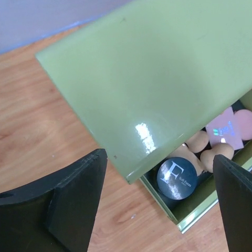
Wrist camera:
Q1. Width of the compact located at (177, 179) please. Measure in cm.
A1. Around 6.3 centimeters

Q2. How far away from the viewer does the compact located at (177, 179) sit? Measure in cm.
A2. Around 33.7 centimeters

